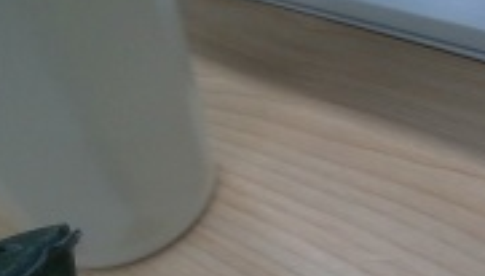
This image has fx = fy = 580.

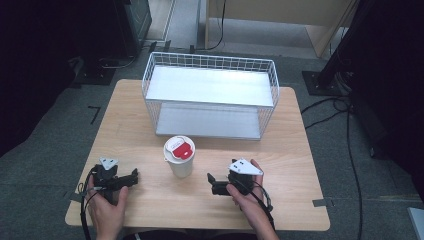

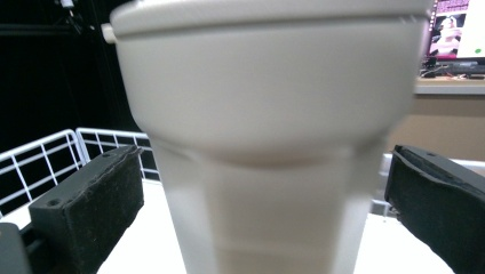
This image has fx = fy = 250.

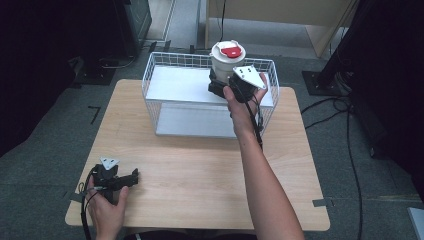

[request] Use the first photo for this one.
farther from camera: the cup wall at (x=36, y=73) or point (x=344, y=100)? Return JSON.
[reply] {"value": "point (x=344, y=100)"}
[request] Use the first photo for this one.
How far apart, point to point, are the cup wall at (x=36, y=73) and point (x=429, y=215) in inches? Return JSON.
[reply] {"value_in": 4.8}
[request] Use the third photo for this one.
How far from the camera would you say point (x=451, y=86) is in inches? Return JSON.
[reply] {"value_in": 45.7}
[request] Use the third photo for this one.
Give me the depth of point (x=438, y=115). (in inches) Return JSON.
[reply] {"value_in": 49.3}
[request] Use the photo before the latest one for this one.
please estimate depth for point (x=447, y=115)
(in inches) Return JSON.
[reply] {"value_in": 48.9}
